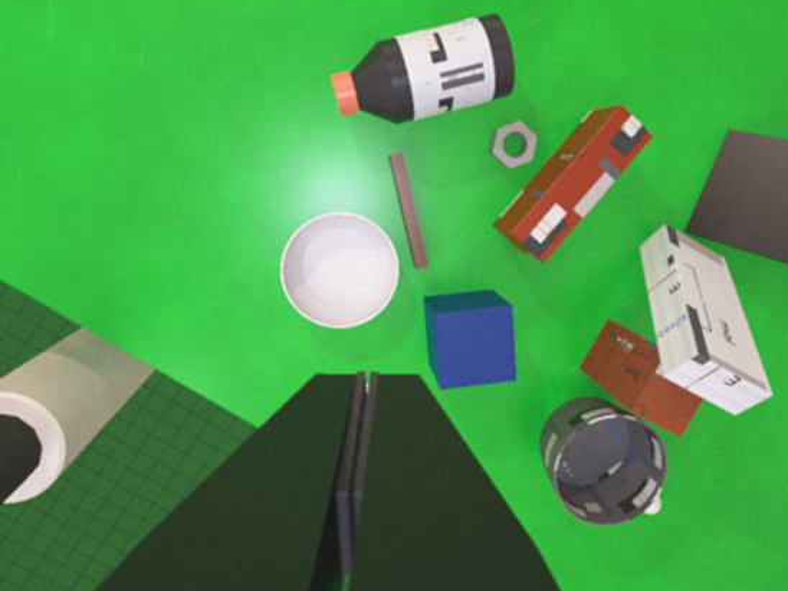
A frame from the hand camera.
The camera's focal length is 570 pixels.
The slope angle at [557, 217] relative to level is 0°.
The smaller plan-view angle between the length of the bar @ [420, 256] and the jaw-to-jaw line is 77°.
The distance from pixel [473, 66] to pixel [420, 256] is 15 cm.
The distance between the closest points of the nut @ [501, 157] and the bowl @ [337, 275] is 10 cm.
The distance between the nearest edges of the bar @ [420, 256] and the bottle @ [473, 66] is 2 cm.
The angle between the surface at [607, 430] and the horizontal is 0°.
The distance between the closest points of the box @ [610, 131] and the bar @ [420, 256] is 6 cm.
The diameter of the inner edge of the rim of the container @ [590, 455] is 9 cm.
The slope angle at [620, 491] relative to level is 82°.
